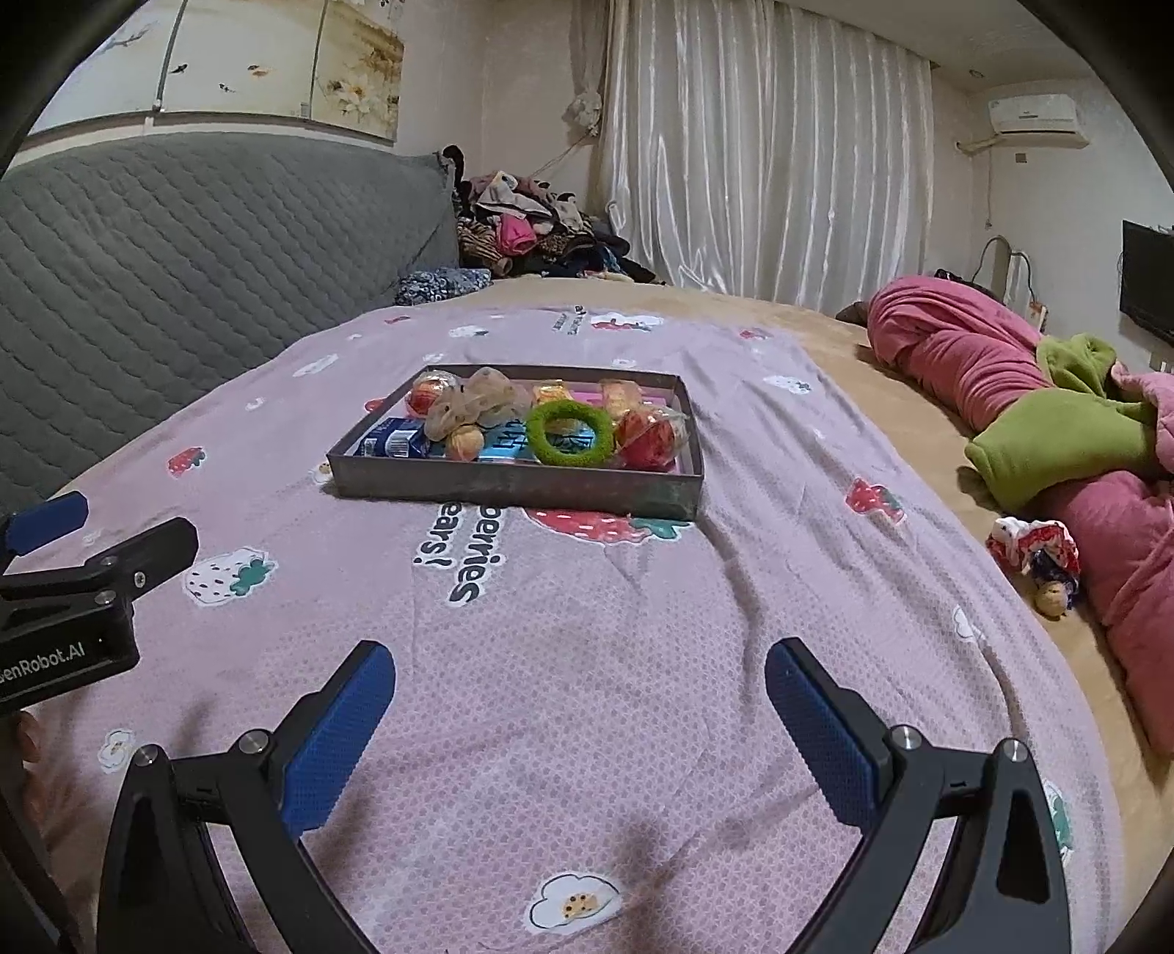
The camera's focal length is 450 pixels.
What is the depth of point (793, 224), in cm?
204.8
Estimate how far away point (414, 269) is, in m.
1.255
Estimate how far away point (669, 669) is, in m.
0.201
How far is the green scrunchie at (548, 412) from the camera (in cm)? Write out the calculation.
Real size ≈ 7.0 cm
Edge pixels: (526, 431), (613, 435)
Apparent size = √((613 − 526)² + (435 − 431)²) = 87 px
Distance from the camera = focal length × real size ÷ apparent size = 450 × 7.0 ÷ 87 = 36.2 cm
